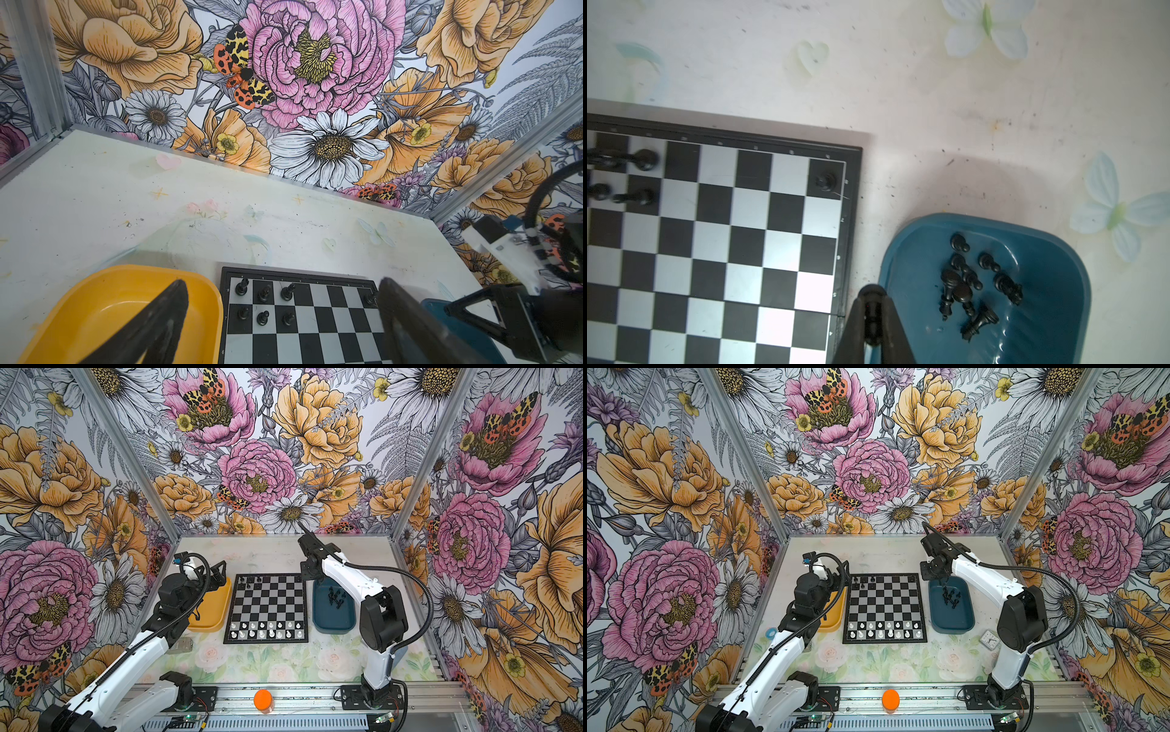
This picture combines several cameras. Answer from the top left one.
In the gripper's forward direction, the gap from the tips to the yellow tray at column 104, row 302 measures 10.1 cm.
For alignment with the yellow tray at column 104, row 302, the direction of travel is left.
